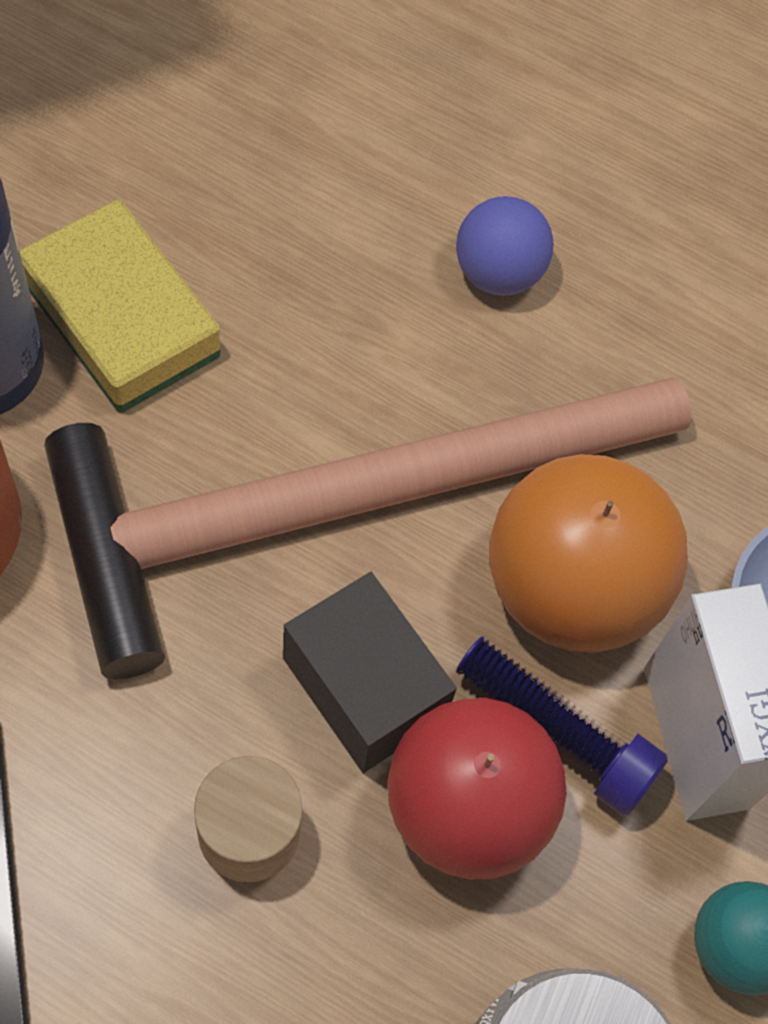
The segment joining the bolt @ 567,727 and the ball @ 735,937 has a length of 105 mm.
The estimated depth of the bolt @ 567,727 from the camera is 639 mm.
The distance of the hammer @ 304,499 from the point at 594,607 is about 136 mm.
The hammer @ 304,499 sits 672 mm from the camera.
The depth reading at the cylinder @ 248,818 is 598 mm.
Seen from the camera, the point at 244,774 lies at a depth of 605 mm.
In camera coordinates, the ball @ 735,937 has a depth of 589 mm.
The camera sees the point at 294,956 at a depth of 613 mm.
